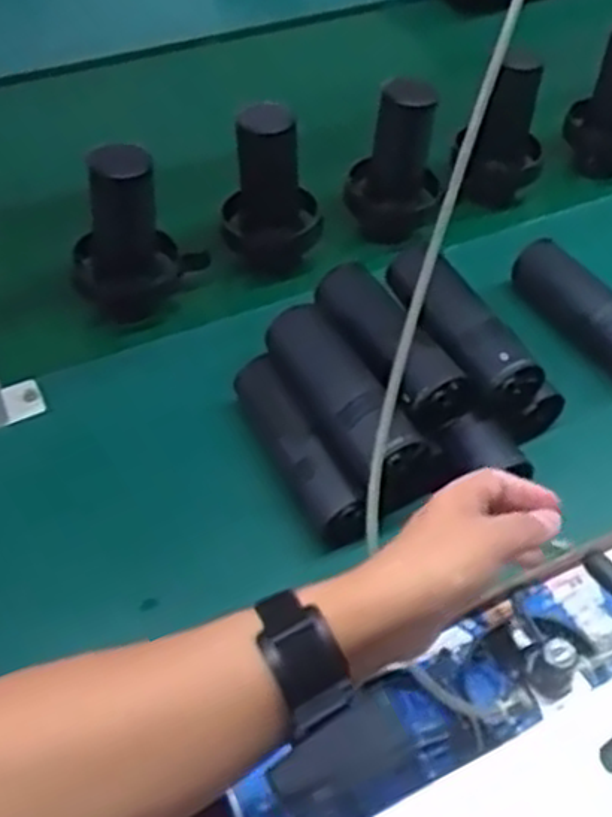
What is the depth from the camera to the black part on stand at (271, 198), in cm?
89.2
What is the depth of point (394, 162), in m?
0.90
